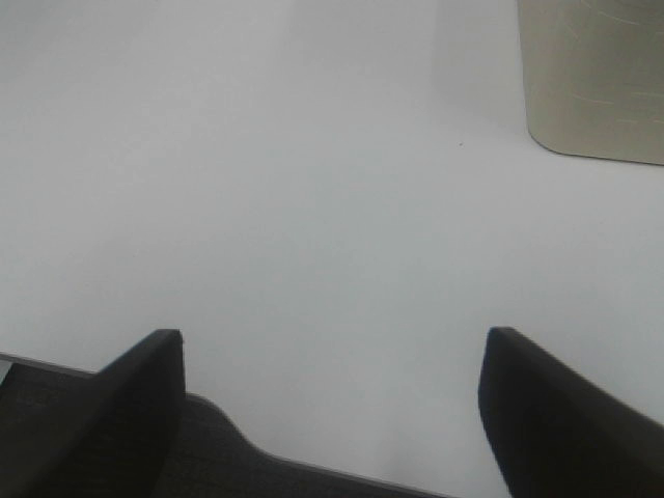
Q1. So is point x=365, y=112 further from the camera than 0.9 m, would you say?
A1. No.

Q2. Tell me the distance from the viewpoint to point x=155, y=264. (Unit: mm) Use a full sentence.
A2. Point x=155, y=264 has a depth from the camera of 378 mm.

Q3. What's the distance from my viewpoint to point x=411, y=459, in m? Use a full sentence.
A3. Point x=411, y=459 lies at roughly 0.301 m from the camera.

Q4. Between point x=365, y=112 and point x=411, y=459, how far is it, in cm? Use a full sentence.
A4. The direct distance between point x=411, y=459 and point x=365, y=112 works out to 28.0 cm.

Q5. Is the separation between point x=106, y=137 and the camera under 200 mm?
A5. No.

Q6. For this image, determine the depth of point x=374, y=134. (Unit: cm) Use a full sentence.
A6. The depth of point x=374, y=134 is 43.9 cm.

